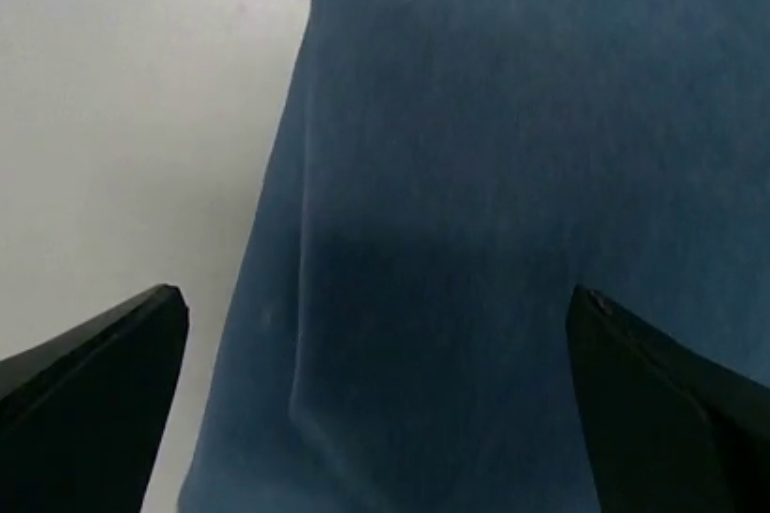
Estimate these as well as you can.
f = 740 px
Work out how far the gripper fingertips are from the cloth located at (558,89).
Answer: 92 millimetres.
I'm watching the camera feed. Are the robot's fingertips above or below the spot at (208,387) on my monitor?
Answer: Above.
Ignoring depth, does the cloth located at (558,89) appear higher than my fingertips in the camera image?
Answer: Yes.
